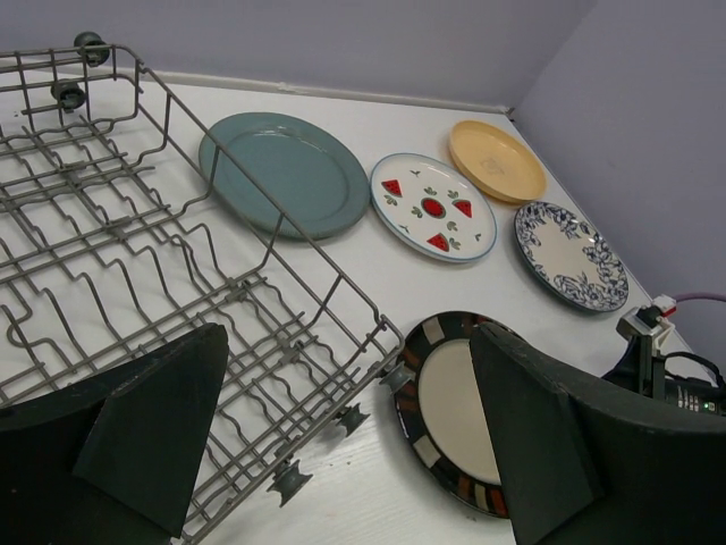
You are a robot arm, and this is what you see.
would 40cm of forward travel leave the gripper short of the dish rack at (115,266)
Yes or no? No
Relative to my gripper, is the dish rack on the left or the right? left
